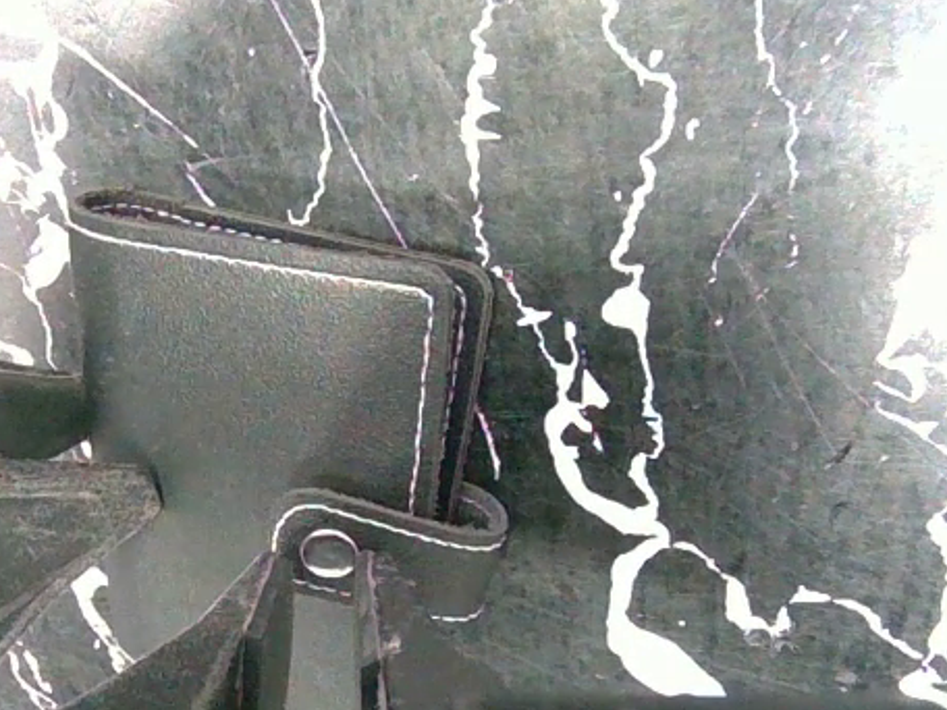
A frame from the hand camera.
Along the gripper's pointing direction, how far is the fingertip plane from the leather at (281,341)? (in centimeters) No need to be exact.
3
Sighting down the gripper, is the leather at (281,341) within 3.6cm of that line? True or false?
True.
